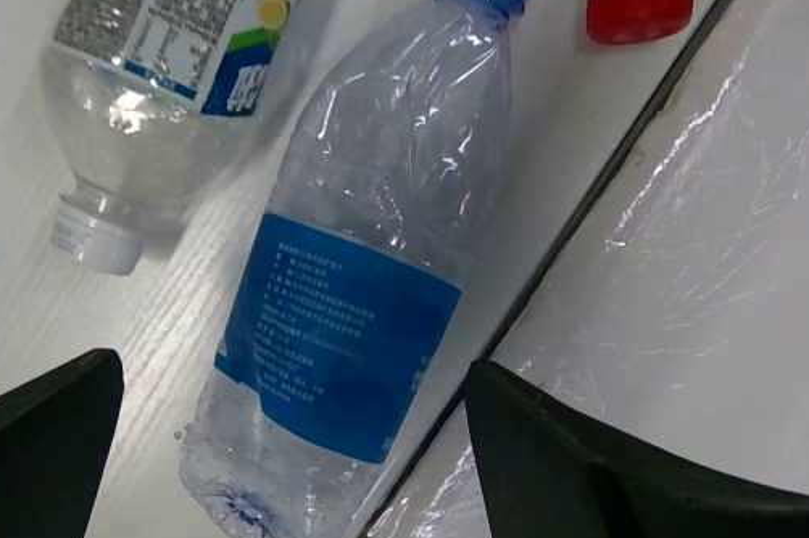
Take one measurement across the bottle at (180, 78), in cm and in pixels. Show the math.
Real size ≈ 5.9 cm
Edge pixels: (57, 30), (253, 106)
Size in the image = √((253 − 57)² + (106 − 30)²) = 210 px
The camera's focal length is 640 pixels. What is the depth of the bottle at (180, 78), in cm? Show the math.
Depth = focal length × real size / size in the image = 640 × 5.9 / 210 = 18.0 cm
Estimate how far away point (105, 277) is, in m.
0.249
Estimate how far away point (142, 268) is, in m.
0.248
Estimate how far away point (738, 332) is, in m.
0.246
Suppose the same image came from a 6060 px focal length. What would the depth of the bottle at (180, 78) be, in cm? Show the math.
Depth = focal length × real size / size in the image = 6060 × 5.9 / 210 = 170.3 cm
